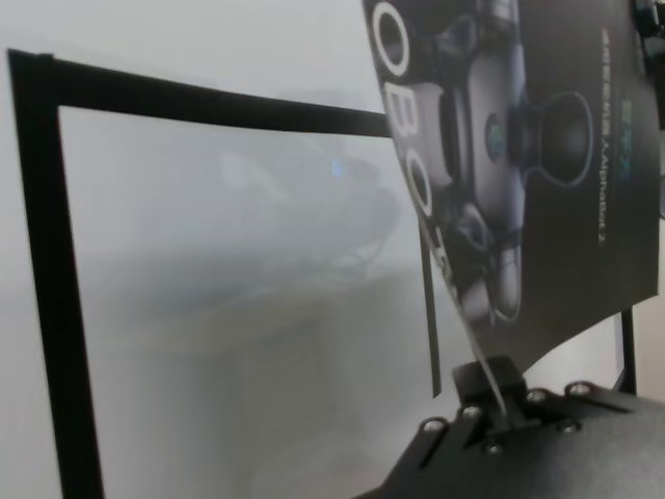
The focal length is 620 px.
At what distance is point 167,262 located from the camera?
245 mm

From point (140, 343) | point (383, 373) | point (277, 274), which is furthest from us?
point (383, 373)

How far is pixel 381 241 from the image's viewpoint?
39.7 cm

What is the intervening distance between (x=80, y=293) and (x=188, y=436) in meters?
0.077

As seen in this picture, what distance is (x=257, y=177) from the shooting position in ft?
0.956

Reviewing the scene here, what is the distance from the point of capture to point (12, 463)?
193 millimetres

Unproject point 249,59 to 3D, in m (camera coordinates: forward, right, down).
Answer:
(0.288, -0.041, -0.092)

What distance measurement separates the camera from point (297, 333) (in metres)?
0.318

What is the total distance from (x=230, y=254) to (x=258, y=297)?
28 mm

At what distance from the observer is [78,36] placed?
21.4 cm

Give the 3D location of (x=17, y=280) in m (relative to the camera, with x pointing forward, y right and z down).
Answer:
(0.195, -0.100, 0.006)

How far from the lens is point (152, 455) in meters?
0.238

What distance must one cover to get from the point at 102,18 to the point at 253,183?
9.4 cm

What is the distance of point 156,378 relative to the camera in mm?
240

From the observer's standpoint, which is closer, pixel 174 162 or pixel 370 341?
pixel 174 162

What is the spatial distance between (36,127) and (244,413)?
5.83 inches

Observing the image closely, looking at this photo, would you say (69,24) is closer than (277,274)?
Yes

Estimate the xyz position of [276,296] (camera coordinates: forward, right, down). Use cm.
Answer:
(30.4, -3.1, 1.7)

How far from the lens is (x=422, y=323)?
44.8 centimetres

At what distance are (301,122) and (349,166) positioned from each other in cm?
5.0

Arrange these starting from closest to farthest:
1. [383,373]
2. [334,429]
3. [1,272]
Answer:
[1,272] < [334,429] < [383,373]

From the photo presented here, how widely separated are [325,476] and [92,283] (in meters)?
0.180

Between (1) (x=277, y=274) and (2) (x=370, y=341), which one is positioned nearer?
(1) (x=277, y=274)
